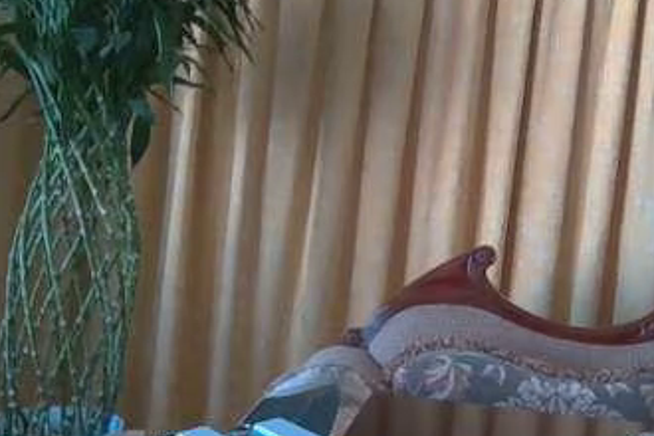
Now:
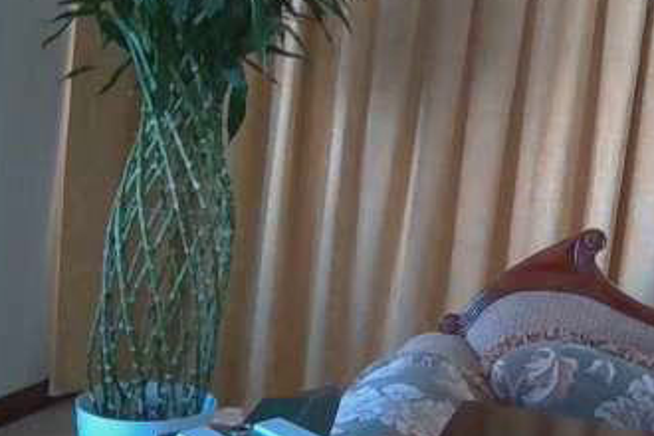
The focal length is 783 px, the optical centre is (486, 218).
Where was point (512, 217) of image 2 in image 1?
[409, 235]
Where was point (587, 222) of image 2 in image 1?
[479, 239]
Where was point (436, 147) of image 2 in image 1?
[336, 171]
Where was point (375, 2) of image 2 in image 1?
[274, 33]
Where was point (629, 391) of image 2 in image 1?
[518, 392]
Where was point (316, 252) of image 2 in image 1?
[218, 274]
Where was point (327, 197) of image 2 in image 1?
[230, 220]
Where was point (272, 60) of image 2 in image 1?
[175, 90]
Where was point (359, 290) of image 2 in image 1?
[262, 309]
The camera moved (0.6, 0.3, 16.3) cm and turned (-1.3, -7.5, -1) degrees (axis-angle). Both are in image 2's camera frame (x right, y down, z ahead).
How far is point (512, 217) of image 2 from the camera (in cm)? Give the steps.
In image 1: (409, 235)
Lens distortion: small
Without the rotation = (409, 235) rotated by (1.3, 7.5, 1) degrees = (512, 217)
Disparity in x = 512 - 512 = 0 px, too small to triangulate
Depth ≈ 249.1 cm
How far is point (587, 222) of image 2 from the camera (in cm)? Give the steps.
In image 1: (479, 239)
Lens distortion: small
Without the rotation = (479, 239) rotated by (1.3, 7.5, 1) degrees = (582, 222)
Disparity in x = 582 - 587 = -5 px, too small to triangulate
Depth ≈ 244.5 cm
